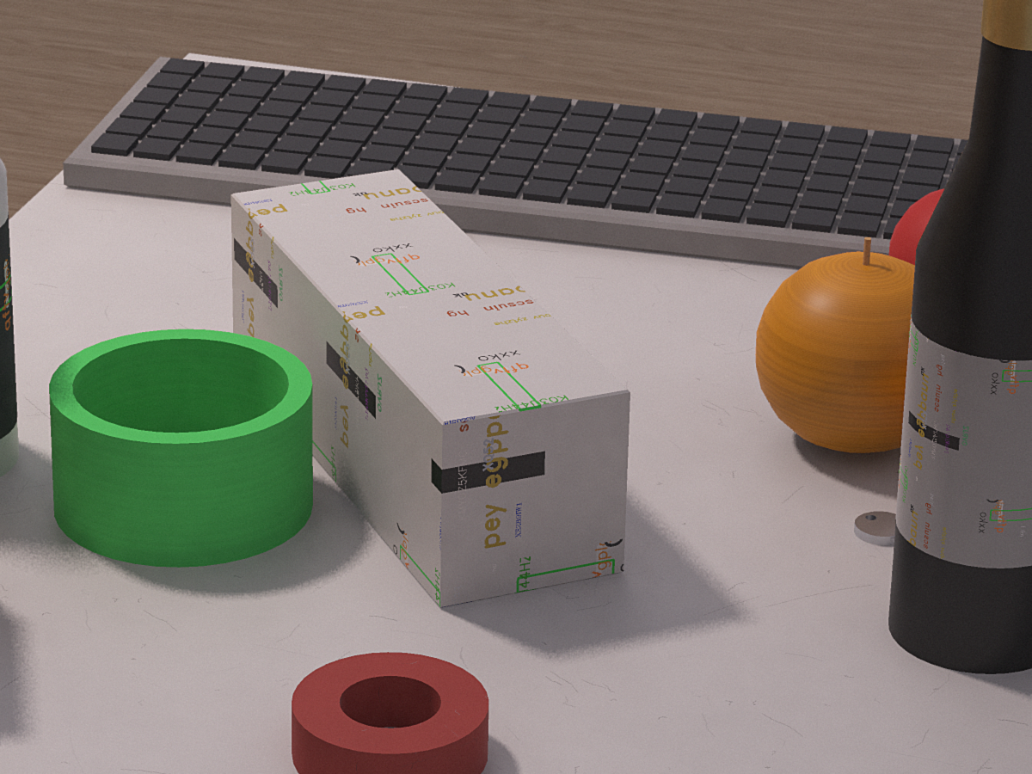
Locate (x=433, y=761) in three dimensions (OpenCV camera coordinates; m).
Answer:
(-0.025, 0.115, 1.115)

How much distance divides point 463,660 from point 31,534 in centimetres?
17.4

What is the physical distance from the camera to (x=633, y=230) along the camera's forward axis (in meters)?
1.501

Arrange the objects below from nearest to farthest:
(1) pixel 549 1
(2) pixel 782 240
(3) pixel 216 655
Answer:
(3) pixel 216 655 → (2) pixel 782 240 → (1) pixel 549 1

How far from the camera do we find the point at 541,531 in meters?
1.234

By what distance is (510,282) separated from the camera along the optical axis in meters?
1.302

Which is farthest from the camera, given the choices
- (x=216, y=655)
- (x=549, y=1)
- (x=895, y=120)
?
(x=549, y=1)

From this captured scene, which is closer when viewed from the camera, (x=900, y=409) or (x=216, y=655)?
(x=216, y=655)

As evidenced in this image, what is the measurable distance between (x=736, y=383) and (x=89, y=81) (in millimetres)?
2062

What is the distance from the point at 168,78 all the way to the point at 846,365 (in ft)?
1.464

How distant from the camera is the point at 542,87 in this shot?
3388 mm

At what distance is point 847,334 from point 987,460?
14.6cm

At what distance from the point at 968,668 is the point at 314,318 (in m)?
0.273

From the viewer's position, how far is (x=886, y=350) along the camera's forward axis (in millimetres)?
1299

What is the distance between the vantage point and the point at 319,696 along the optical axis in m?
1.140

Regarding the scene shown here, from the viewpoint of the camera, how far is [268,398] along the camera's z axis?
4.273ft

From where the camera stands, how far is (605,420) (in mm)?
1225

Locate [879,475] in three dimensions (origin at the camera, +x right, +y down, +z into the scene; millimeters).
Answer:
(133, 32, 1327)

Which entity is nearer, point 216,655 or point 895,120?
point 216,655

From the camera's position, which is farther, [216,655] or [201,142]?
[201,142]

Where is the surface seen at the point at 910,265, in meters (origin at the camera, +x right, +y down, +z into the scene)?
(0.145, -0.045, 1.331)

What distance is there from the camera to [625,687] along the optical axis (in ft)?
3.890

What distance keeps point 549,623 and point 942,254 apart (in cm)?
18.9
